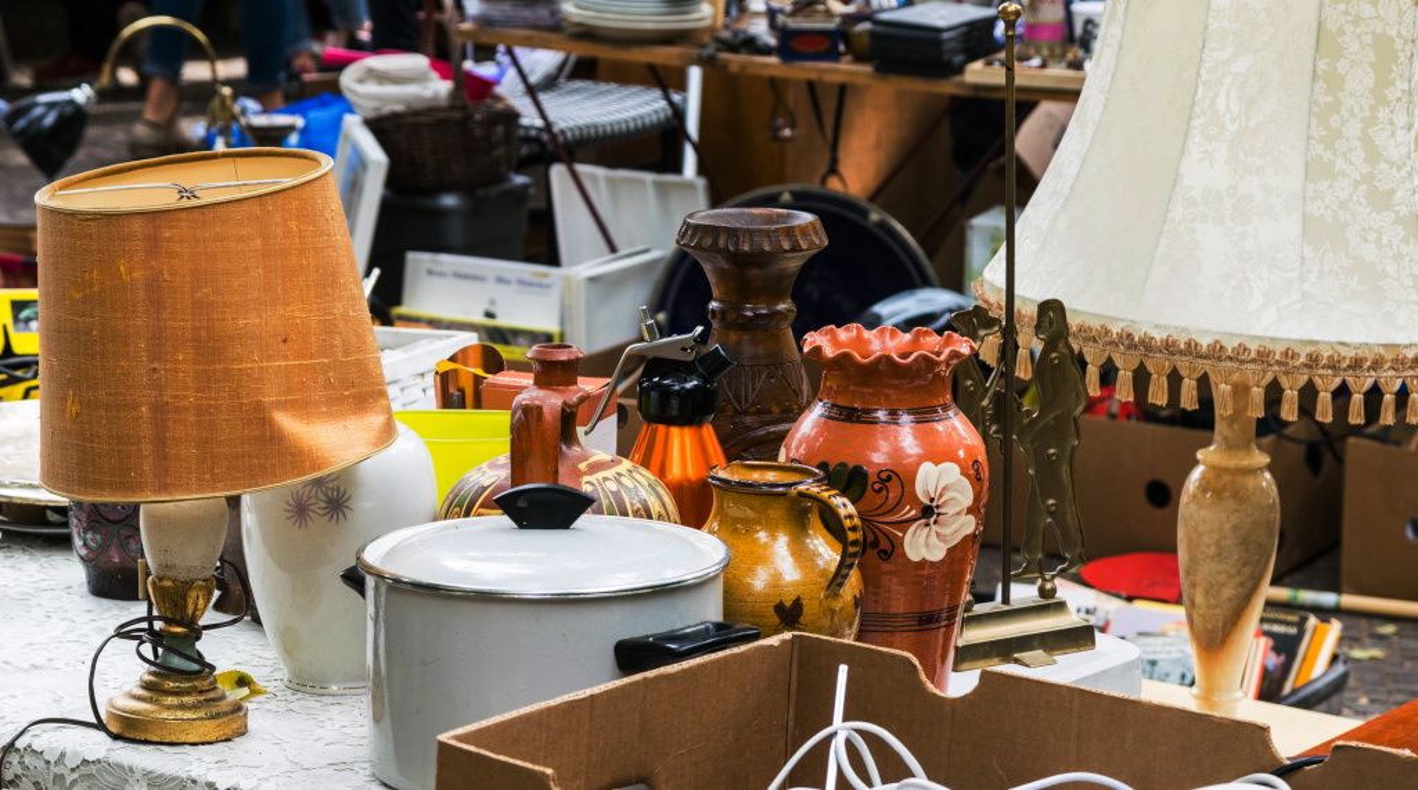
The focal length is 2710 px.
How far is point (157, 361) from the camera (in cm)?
177.7
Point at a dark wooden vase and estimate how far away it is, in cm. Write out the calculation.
Location: (755, 319)
Endpoints: (749, 208), (760, 459)
Size in pixels = √((760 − 749)² + (459 − 208)²) = 251 px
Real size ≈ 19.0 cm
Depth = focal length × real size ÷ size in pixels = 2710 × 19.0 ÷ 251 = 205.1 cm
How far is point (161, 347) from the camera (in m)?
1.78
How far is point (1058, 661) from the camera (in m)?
2.05
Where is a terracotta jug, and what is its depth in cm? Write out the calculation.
Location: (899, 478)
Endpoints: (871, 330), (942, 688)
Size in pixels = √((942 − 871)² + (688 − 330)²) = 365 px
Real size ≈ 25.6 cm
Depth = focal length × real size ÷ size in pixels = 2710 × 25.6 ÷ 365 = 190.1 cm
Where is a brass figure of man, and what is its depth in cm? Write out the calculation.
Location: (1051, 446)
Endpoints: (1048, 581), (1054, 300)
Size in pixels = √((1054 − 1048)² + (581 − 300)²) = 281 px
Real size ≈ 20.9 cm
Depth = focal length × real size ÷ size in pixels = 2710 × 20.9 ÷ 281 = 201.6 cm
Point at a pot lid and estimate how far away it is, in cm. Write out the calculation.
Location: (543, 550)
Endpoints: (359, 553), (727, 550)
Size in pixels = √((727 − 359)² + (553 − 550)²) = 368 px
Real size ≈ 24.1 cm
Depth = focal length × real size ÷ size in pixels = 2710 × 24.1 ÷ 368 = 177.5 cm
